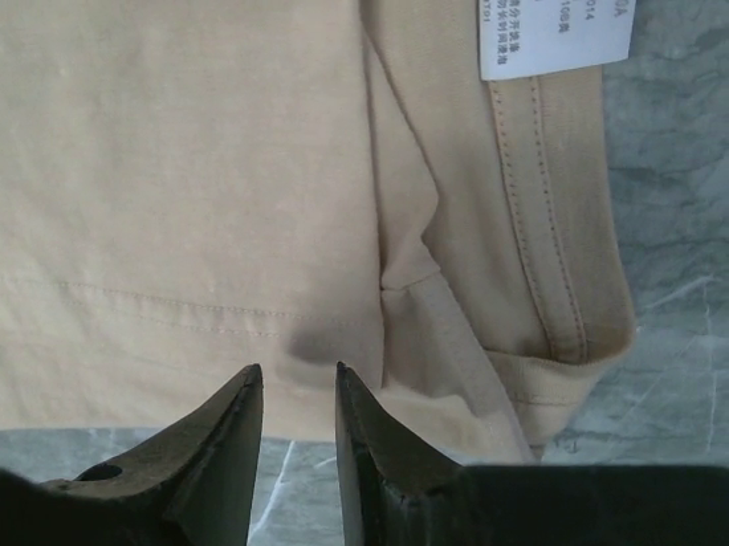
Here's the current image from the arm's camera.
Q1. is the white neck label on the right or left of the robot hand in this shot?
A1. right

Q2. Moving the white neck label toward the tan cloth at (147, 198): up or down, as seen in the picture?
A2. down

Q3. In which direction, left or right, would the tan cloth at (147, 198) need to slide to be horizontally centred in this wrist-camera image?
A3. right

